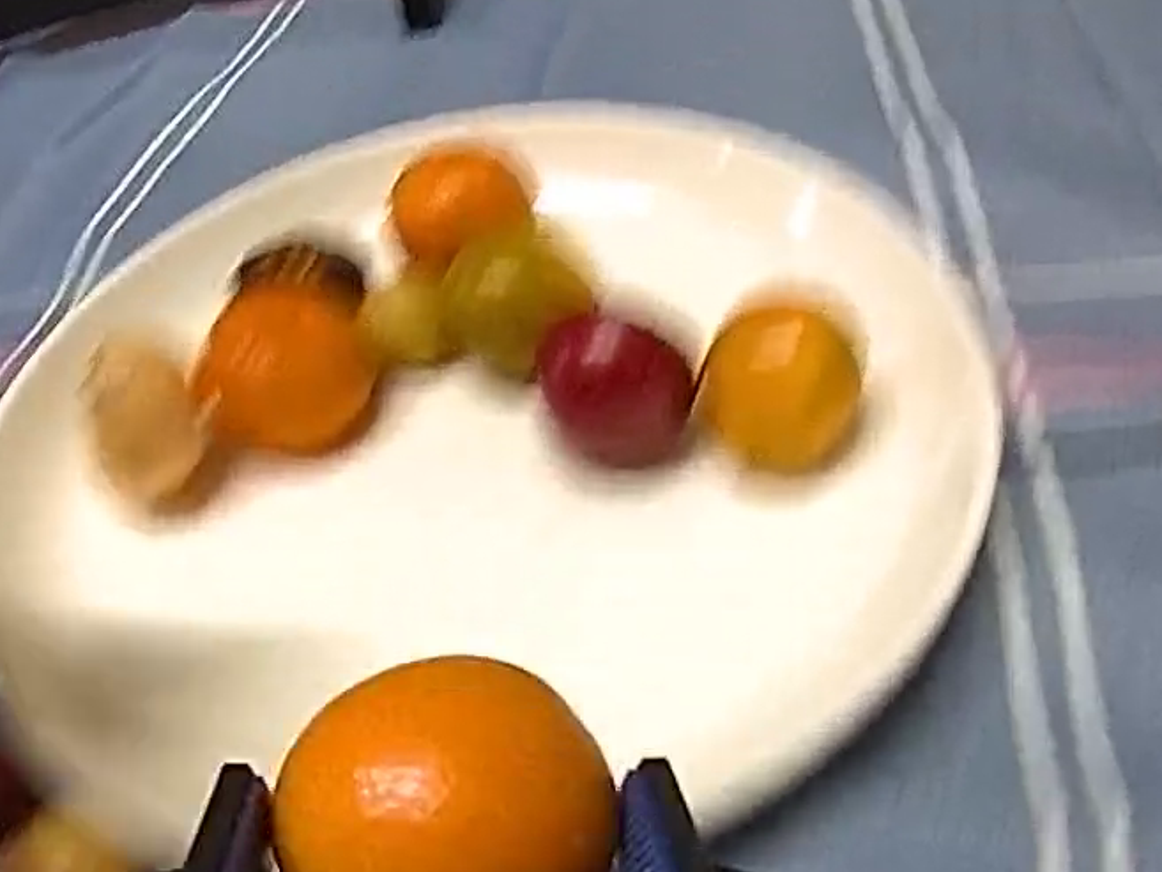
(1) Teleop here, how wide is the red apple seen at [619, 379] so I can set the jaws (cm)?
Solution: 3.5cm, roughly.
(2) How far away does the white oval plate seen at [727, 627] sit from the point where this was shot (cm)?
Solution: I'd estimate 22.4cm.
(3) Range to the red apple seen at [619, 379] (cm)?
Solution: Close to 24.0cm.
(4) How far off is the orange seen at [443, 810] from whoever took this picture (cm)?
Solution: Maybe 10.6cm.
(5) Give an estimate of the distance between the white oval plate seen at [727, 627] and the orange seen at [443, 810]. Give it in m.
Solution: Roughly 0.132m.
